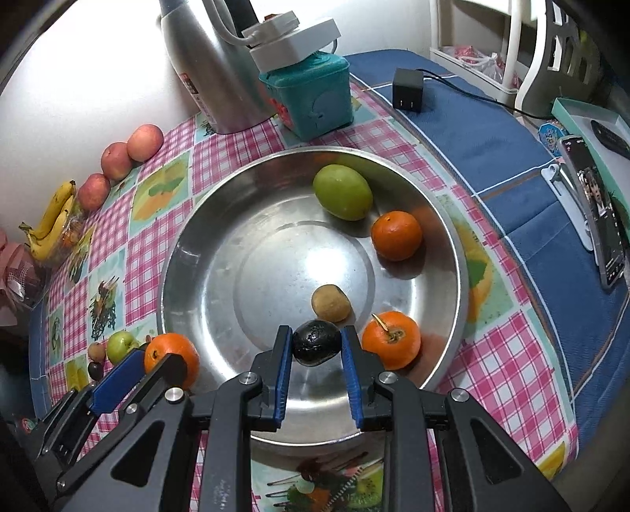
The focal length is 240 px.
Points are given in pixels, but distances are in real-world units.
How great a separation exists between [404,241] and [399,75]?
9.34 inches

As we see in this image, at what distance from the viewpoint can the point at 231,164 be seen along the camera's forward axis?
0.828ft

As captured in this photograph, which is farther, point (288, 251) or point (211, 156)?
point (211, 156)

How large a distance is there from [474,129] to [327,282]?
0.842 ft

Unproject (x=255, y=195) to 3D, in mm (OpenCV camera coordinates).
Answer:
(-54, -69, 211)

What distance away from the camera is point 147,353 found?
4.73 inches

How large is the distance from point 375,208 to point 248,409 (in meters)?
0.169

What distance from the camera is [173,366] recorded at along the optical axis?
0.362ft

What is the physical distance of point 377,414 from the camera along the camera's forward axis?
0.065m

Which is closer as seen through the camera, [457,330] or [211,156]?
[457,330]

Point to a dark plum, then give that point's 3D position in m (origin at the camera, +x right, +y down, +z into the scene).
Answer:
(316, 342), at (0.001, 0.033, 0.109)

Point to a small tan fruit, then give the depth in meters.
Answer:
[330,303], 0.152 meters

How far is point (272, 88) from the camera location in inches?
7.26

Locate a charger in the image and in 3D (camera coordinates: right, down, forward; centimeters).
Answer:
(407, 94), at (10.9, -20.5, 21.0)

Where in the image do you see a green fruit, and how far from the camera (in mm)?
[342, 192], 166 mm

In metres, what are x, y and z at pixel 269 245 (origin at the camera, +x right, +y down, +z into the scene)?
(-0.038, -0.021, 0.202)

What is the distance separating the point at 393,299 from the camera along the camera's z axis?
0.163 metres

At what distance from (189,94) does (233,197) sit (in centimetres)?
32.0

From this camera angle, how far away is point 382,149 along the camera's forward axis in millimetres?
216

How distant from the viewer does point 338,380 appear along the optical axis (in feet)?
0.498

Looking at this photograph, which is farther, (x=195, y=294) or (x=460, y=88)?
(x=460, y=88)
